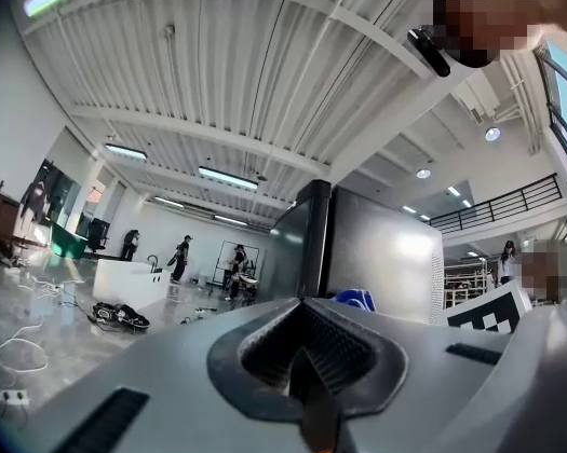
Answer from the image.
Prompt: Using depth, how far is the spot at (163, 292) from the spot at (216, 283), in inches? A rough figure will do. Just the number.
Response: 78

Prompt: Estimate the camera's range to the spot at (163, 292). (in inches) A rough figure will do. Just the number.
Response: 116

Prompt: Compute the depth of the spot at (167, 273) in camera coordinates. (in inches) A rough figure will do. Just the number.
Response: 123

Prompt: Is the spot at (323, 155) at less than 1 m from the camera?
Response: Nope.

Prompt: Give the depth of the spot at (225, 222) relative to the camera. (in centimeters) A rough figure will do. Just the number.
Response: 510

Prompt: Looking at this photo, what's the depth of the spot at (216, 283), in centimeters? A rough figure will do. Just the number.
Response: 485

